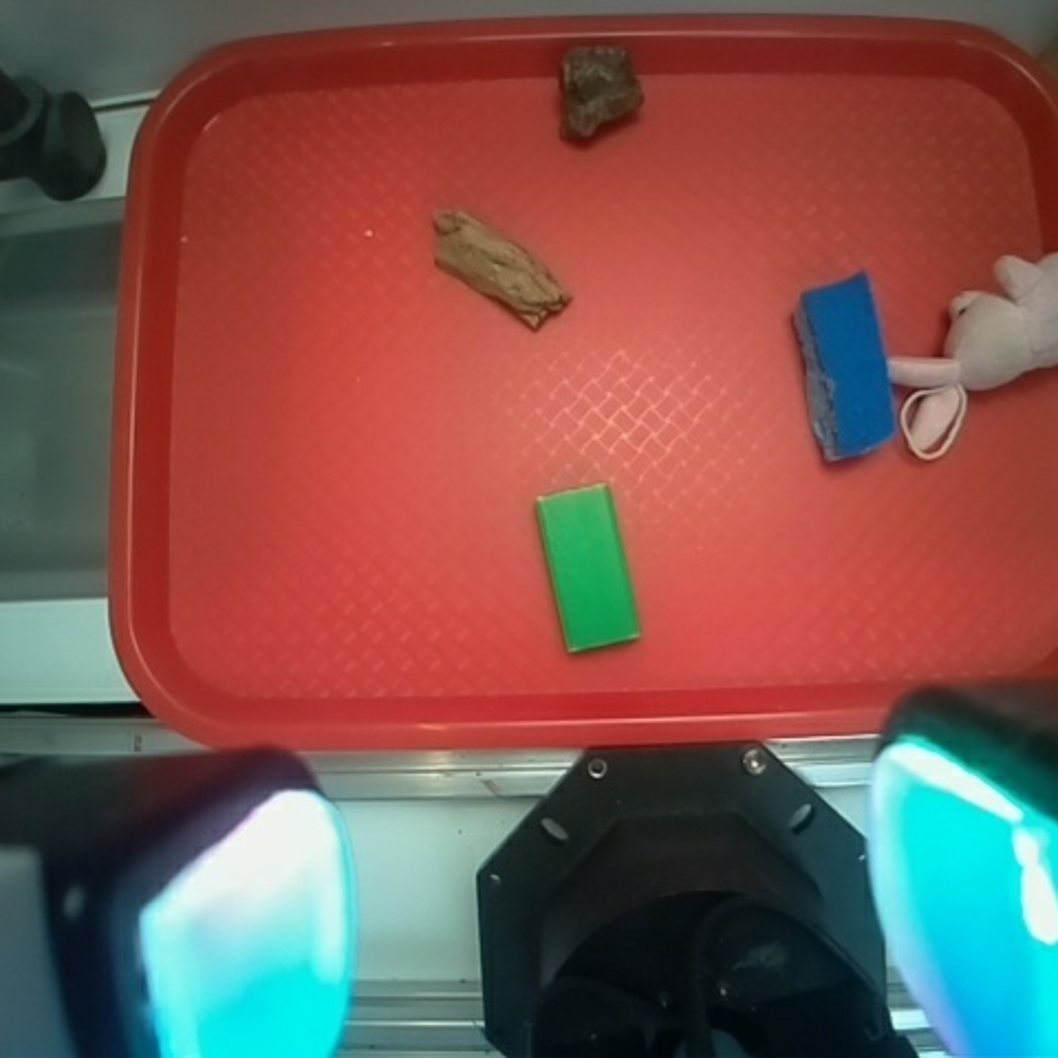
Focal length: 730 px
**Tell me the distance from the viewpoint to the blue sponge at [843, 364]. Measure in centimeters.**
~29 cm.

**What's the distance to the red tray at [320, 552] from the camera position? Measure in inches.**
~11 in.

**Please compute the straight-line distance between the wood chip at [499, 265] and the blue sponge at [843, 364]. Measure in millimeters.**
~146 mm.

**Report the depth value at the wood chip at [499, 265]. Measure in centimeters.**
~30 cm.

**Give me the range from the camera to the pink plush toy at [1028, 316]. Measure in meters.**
~0.28 m.

